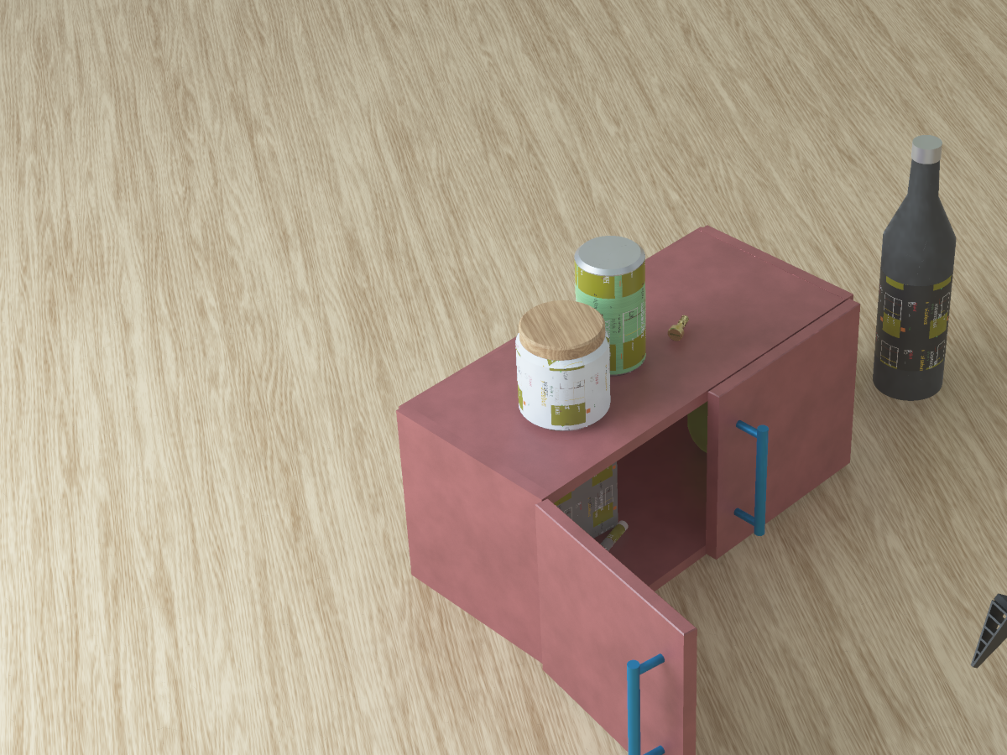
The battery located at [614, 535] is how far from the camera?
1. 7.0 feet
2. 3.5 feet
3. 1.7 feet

1. 7.0 feet

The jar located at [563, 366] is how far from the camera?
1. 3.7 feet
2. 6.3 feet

2. 6.3 feet

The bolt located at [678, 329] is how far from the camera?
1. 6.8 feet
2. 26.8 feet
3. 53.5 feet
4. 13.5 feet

1. 6.8 feet

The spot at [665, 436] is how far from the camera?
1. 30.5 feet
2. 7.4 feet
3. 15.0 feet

2. 7.4 feet

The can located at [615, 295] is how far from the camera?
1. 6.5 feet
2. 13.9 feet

1. 6.5 feet

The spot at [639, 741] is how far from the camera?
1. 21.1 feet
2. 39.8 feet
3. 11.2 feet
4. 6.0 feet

4. 6.0 feet

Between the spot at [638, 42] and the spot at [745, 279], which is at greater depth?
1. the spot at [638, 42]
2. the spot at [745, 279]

1. the spot at [638, 42]

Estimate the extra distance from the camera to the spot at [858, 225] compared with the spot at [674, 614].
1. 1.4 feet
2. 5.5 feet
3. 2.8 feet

3. 2.8 feet

